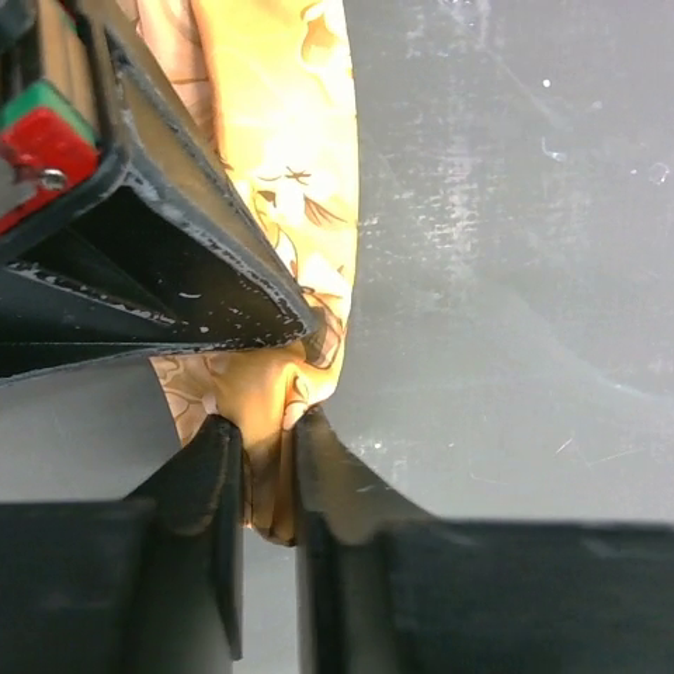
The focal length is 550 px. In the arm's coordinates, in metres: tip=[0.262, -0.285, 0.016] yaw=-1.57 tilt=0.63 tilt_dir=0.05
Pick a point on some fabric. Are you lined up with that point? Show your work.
Fabric: pixel (259, 69)
Where the gripper would land if it went straight down: (271, 408)
Error right in the image: about -0.002 m
Error up in the image: about 0.084 m
Image right, in the arm's axes = (cos(yaw), sin(yaw)) = (cos(-1.57), sin(-1.57)) = (0.001, -1.000)
Image up, in the arm's axes = (-sin(yaw), cos(yaw)) = (1.000, 0.001)
Move = error right * image right + error up * image up = -0.002 * (0.001, -1.000) + 0.084 * (1.000, 0.001) = (0.084, 0.002) m
Goal = tip + move = (0.262, -0.285) + (0.084, 0.002) = (0.346, -0.283) m
Distance to move = sqrt(0.084^2 + 0.002^2) = 0.084 m
Lined up (within 0.02 m)? 0.084 >= 0.02, so no
